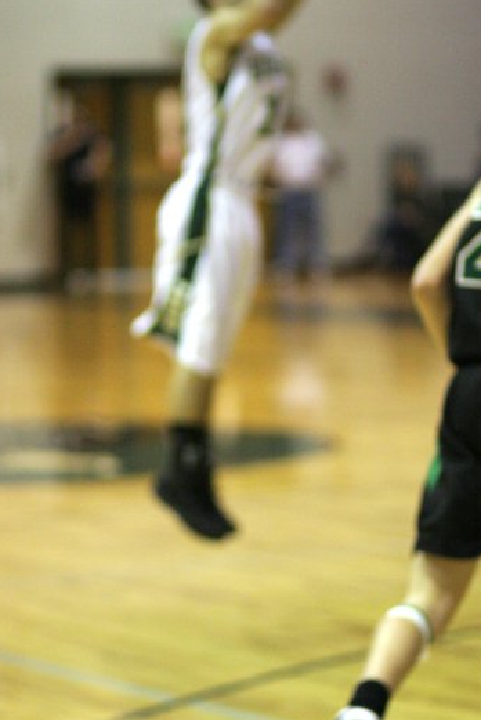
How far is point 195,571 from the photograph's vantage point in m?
7.45

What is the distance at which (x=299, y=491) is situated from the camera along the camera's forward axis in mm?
9354

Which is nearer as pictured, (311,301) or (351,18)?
(311,301)

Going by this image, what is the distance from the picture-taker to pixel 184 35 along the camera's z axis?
27601 millimetres

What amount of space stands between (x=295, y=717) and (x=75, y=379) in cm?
950

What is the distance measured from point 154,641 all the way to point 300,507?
270 cm

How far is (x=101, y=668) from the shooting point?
5856 mm

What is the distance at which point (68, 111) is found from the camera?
27786mm

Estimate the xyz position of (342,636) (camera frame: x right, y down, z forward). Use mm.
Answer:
(229, 622, 6281)

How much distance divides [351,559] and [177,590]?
73 centimetres

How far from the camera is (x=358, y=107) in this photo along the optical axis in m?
29.3

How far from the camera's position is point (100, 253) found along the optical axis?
28.4 meters

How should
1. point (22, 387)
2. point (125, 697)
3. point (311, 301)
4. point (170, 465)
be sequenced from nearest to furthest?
point (125, 697), point (170, 465), point (22, 387), point (311, 301)

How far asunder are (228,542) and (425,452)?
272 centimetres

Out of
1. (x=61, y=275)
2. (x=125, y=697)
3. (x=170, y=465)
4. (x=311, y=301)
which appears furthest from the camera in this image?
(x=61, y=275)

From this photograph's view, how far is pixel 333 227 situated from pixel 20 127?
405 cm

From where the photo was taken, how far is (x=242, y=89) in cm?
746

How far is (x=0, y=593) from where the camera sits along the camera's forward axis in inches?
275

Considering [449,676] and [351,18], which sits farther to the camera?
[351,18]

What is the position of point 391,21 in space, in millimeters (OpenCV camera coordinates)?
(1561, -3493, 28781)

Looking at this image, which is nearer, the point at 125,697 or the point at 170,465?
the point at 125,697

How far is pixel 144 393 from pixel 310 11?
15297 mm

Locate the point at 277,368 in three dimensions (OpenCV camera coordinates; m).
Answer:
(0.20, 0.05, 15.30)
